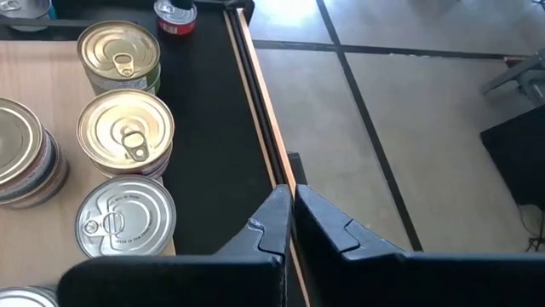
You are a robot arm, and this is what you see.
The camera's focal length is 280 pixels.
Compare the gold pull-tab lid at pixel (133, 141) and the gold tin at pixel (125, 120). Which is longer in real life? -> gold tin
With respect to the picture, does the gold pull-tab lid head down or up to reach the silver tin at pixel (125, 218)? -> down
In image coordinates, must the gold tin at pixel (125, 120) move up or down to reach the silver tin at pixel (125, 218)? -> down
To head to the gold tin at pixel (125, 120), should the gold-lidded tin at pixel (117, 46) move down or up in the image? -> down
